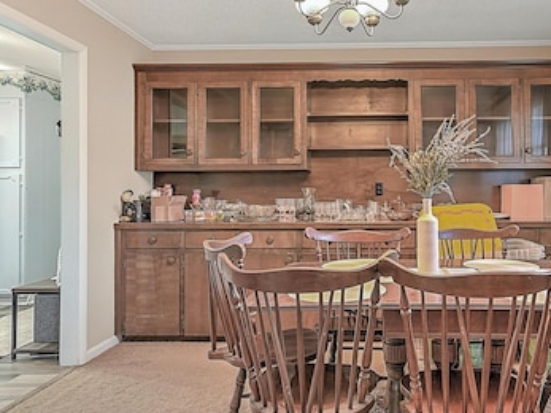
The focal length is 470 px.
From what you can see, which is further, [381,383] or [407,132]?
[407,132]

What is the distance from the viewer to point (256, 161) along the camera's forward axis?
416 centimetres

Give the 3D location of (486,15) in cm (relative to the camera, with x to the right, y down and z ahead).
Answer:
(160, -146, 332)

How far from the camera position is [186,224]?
3888 millimetres

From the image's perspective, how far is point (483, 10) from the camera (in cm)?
323

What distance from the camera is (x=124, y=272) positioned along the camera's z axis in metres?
3.97

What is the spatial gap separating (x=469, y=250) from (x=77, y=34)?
305cm

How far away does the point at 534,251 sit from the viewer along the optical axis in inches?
117

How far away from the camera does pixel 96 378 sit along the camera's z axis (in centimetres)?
325

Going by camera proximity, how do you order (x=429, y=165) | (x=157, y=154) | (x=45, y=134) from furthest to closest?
(x=45, y=134) > (x=157, y=154) > (x=429, y=165)

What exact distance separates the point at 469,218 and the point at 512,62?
5.30 feet

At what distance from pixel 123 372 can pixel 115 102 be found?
2028mm

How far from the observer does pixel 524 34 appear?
3669 mm

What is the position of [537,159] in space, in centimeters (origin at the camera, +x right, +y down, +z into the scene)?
(225, -40, 370)

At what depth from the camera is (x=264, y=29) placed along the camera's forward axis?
3894mm

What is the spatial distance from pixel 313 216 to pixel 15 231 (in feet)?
11.2

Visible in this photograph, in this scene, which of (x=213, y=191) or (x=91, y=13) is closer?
(x=91, y=13)

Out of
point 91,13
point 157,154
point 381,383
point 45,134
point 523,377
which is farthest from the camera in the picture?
point 45,134

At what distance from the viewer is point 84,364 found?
139 inches

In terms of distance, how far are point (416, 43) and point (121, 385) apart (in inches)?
135

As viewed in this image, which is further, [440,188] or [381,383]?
[381,383]

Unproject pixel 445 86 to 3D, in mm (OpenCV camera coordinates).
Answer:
(1476, -1043, 3862)

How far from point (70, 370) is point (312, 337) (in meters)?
1.98
